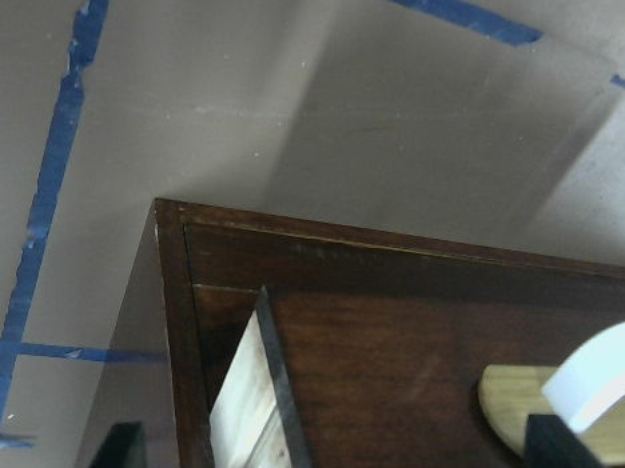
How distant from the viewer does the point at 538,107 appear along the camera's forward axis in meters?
0.304

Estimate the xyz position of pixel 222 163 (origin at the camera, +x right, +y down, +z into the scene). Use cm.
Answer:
(-4.1, -3.2, 27.8)

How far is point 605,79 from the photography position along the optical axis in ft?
0.994

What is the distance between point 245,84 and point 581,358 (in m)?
0.161

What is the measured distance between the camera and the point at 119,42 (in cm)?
23.0

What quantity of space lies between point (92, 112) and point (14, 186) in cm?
5.0

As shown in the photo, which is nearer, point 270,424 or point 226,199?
point 270,424

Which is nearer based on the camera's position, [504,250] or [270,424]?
[270,424]

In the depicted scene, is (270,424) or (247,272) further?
(247,272)

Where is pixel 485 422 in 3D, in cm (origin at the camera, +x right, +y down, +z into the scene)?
(5.3, 5.8, 19.5)

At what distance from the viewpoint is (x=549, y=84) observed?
0.296 meters

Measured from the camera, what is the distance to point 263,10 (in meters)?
0.237

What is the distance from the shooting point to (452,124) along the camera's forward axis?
297 millimetres

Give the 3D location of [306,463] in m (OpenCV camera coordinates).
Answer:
(-0.002, 0.057, 0.154)

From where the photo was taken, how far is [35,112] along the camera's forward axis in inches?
9.46

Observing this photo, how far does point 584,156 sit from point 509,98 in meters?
0.068

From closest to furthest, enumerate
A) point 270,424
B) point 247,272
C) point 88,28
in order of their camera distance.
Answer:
point 270,424, point 88,28, point 247,272

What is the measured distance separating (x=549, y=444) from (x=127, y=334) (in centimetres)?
20.8

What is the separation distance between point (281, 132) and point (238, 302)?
80 millimetres

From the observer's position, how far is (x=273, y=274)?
268mm

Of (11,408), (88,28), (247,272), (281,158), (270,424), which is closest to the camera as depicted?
(270,424)

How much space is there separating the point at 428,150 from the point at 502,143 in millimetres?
40

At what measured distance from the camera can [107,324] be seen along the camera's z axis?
328mm
